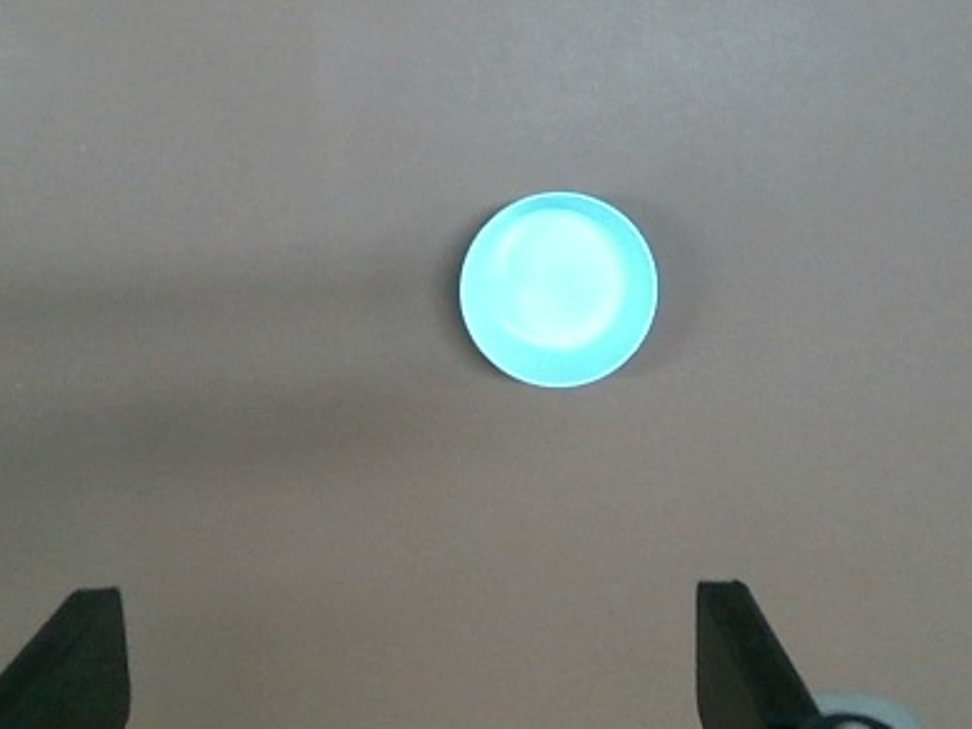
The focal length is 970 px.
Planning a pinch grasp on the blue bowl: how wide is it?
Around 12.1 centimetres.
